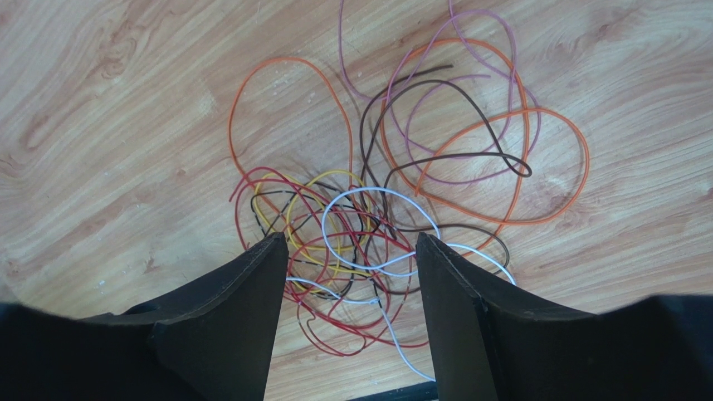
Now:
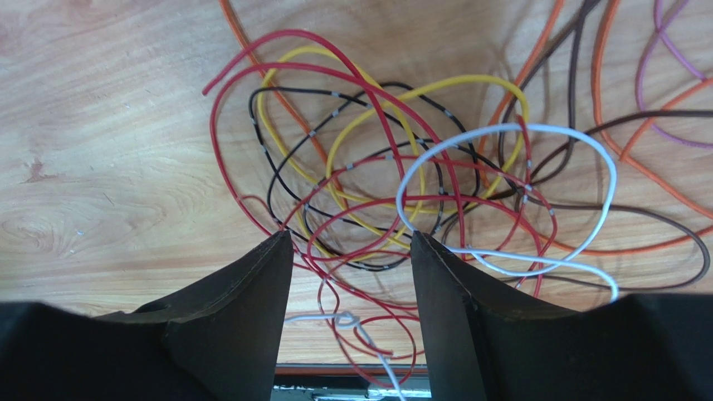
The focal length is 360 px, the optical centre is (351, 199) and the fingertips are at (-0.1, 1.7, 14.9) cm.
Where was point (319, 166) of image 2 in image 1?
[287, 231]
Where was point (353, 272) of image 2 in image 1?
[321, 301]
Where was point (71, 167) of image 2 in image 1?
[167, 258]
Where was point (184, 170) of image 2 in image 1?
[223, 249]
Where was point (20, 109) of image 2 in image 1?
[148, 229]
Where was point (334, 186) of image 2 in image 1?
[294, 240]
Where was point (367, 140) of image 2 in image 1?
[304, 211]
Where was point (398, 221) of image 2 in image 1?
[331, 255]
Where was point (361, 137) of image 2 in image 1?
[302, 210]
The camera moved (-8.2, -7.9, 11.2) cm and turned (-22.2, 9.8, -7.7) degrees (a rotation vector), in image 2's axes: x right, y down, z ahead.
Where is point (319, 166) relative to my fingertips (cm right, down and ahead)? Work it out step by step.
Match in image 1: (287, 231)
Lens distortion: small
With the camera's turn undone = (287, 231) rotated by (22.2, -9.8, 7.7) degrees = (221, 72)
Shift in x = 221 - 319 = -98 px
Pixels from centre = 221 - 351 = -130 px
Depth = (focal length * move right - pixels from centre * move ahead) / shift = (360 * (-8.2) - (-130) * 11.2) / (-98) = (-2952 - (-1456)) / (-98) = -1496 / (-98) = 15.3 cm
Right of the camera = (x - centre x) * depth / focal length = (319 - 351) * 15.3 / 360 = -1.4 cm
Down from the camera = (y - centre y) * depth / focal length = (166 - 199) * 15.3 / 360 = -1.4 cm
Offset = (right, down, depth) - fingertips = (-1.4, -1.4, 15.3) - (-0.1, 1.7, 14.9) = (-1.3, -3.1, 0.4) cm
Would closing now pinch that exact spot? no
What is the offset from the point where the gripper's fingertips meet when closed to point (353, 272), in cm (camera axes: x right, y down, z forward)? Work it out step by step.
Match in image 1: (321, 301)
Lens distortion: small
With the camera's turn undone = (321, 301) rotated by (22.2, -9.8, 7.7) degrees = (255, 151)
Shift in y = 151 - 272 = -121 px
Pixels from centre = 151 - 199 = -48 px
Depth = (focal length * move down - pixels from centre * move ahead) / shift = (360 * (-7.9) - (-48) * 11.2) / (-121) = (-2844 - (-537.6)) / (-121) = -2306.4 / (-121) = 19.1 cm
Right of the camera = (x - centre x) * depth / focal length = (353 - 351) * 19.1 / 360 = 0.1 cm
Down from the camera = (y - centre y) * depth / focal length = (272 - 199) * 19.1 / 360 = 3.9 cm
Offset = (right, down, depth) - fingertips = (0.1, 3.9, 19.1) - (-0.1, 1.7, 14.9) = (0.2, 2.2, 4.2) cm
Would closing now pinch that exact spot? no
